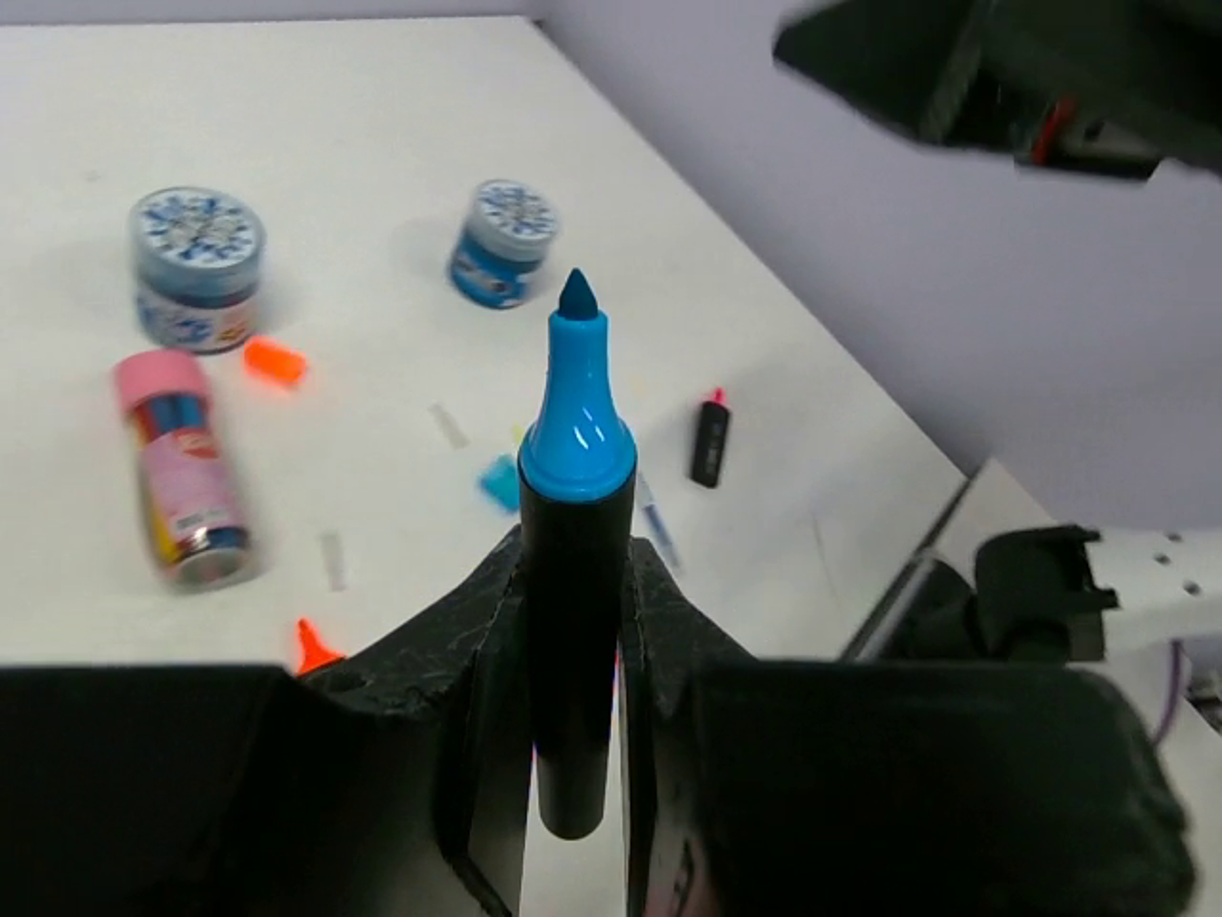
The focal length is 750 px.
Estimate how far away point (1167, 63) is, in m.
0.170
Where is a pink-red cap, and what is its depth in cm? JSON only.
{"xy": [149, 373], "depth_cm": 37.9}
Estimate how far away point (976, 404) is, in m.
0.753
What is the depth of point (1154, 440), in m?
0.668
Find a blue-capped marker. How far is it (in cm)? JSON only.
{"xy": [579, 449], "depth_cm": 10.0}
